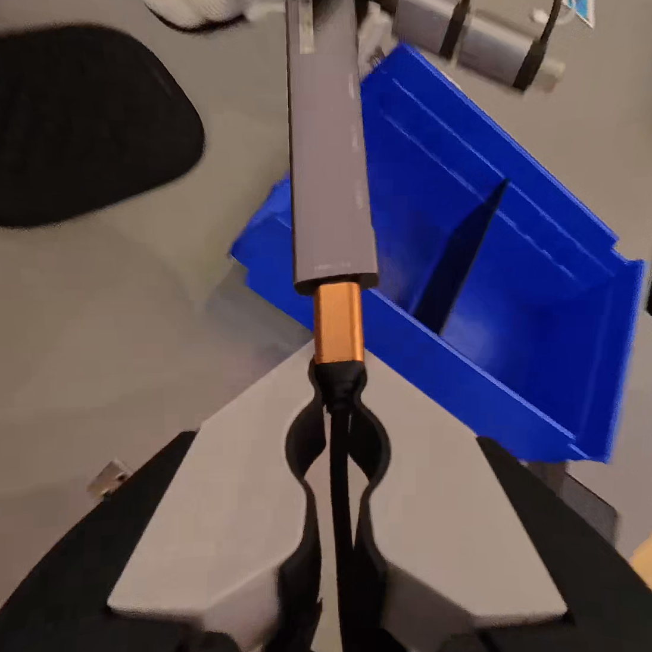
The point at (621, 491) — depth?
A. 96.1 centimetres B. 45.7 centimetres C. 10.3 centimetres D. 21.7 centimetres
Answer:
B
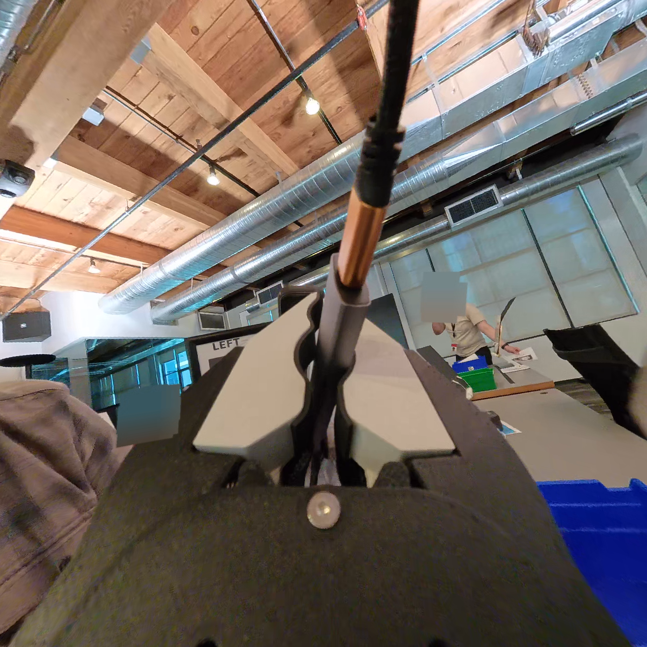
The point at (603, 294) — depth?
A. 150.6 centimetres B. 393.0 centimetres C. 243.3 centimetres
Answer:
B
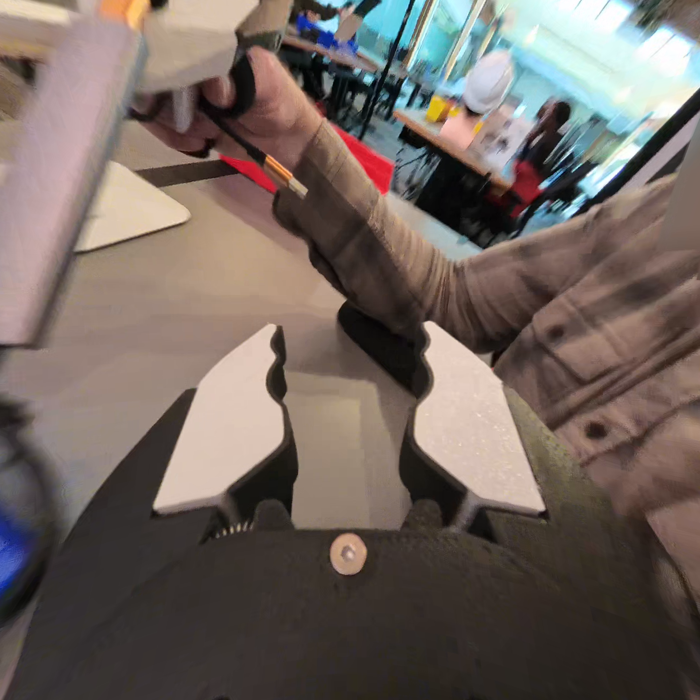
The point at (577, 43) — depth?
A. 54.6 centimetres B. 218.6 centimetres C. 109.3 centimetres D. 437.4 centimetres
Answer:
D
